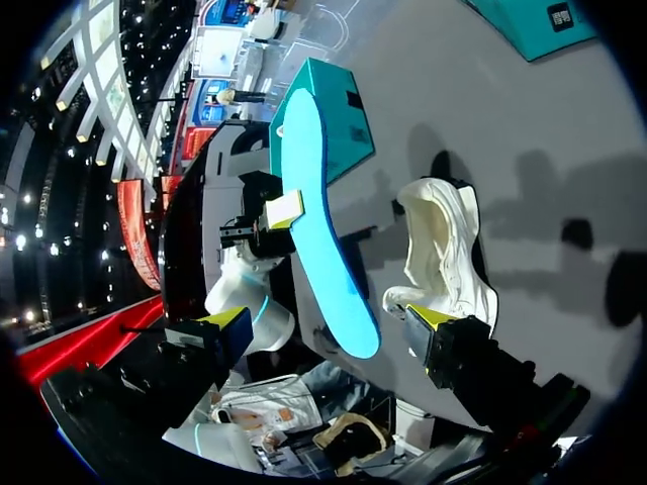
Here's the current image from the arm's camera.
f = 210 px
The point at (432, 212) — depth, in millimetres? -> Roughly 298 mm
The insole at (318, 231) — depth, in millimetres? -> Roughly 164 mm
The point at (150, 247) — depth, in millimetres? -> Roughly 4439 mm
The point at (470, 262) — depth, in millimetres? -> Roughly 236 mm
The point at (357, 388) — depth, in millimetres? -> Roughly 1102 mm
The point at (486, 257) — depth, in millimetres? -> Roughly 258 mm
